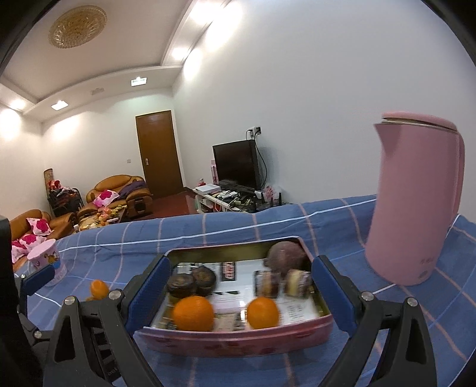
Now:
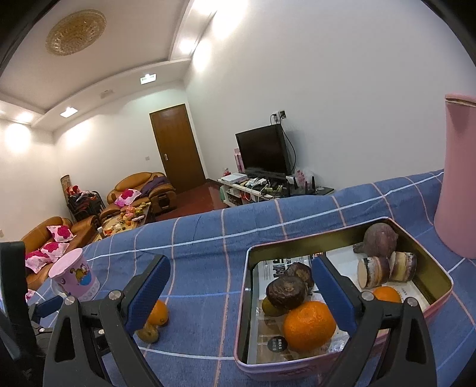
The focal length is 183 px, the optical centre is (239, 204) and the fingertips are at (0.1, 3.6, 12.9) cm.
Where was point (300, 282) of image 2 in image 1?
[191, 279]
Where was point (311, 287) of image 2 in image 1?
[210, 288]
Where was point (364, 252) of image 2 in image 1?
[269, 266]
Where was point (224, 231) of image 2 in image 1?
[159, 235]
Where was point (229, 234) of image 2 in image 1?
[163, 239]
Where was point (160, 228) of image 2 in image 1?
[116, 228]
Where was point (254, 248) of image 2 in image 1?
[173, 250]
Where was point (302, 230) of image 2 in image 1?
[219, 241]
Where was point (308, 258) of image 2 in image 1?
[219, 265]
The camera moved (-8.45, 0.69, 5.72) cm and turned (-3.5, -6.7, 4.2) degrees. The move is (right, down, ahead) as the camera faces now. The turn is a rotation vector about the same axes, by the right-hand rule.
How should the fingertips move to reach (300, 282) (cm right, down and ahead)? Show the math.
Match in image 1: (191, 279)
Lens distortion: too large to triangulate
Depth by eye: about 15.1 cm
Right of the camera: about 5.6 cm
Down from the camera: about 7.2 cm
Offset = (right, down, depth) - fingertips = (5.6, 7.2, 15.1) - (0.1, 3.6, 12.9) = (5.5, 3.6, 2.2) cm
Between the fingers? no
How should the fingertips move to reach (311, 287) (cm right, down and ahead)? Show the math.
Match in image 1: (210, 288)
Lens distortion: too large to triangulate
Depth by eye: about 17.9 cm
Right of the camera: about 8.0 cm
Down from the camera: about 9.3 cm
Offset = (right, down, depth) - fingertips = (8.0, 9.3, 17.9) - (0.1, 3.6, 12.9) = (7.9, 5.7, 5.0) cm
Between the fingers? no
